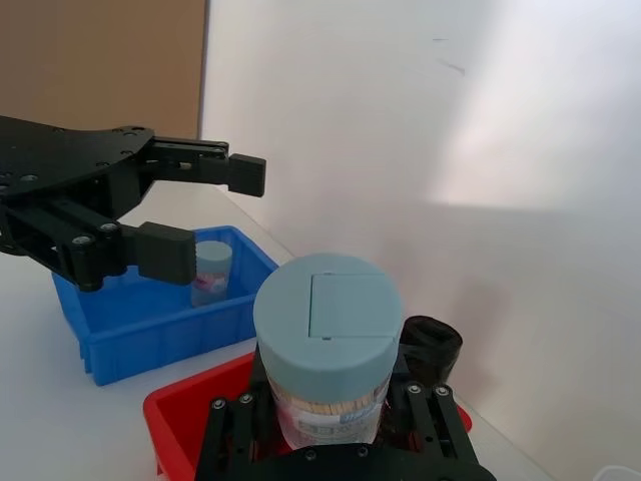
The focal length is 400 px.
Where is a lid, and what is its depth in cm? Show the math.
Location: (328, 311)
Opposite edges: (328, 254), (328, 402)
Apparent size = 402 - 254 = 148 px
True size ≈ 4.9 cm
Depth = focal length * true size / apparent size = 400 * 4.9 / 148 = 13.2 cm
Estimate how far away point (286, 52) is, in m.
0.633
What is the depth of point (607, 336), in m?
0.352
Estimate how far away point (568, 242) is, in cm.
36.7
